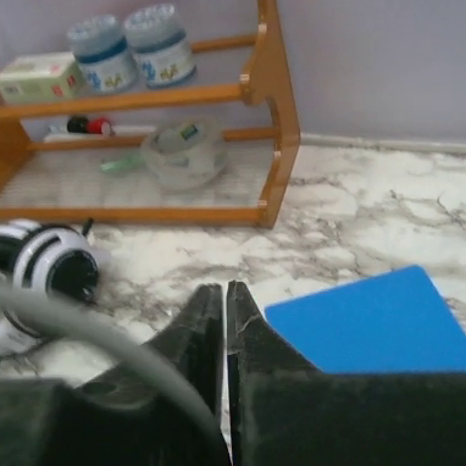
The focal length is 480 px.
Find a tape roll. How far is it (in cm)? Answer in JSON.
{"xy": [184, 155], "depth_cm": 61.0}
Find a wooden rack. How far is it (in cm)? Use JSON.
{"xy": [268, 66], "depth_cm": 53.5}
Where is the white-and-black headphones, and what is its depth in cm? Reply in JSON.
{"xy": [46, 259], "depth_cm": 47.8}
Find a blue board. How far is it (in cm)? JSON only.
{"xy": [388, 322], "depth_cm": 43.2}
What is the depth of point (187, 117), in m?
0.672
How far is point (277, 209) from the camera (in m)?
0.577
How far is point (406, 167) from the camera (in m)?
0.584
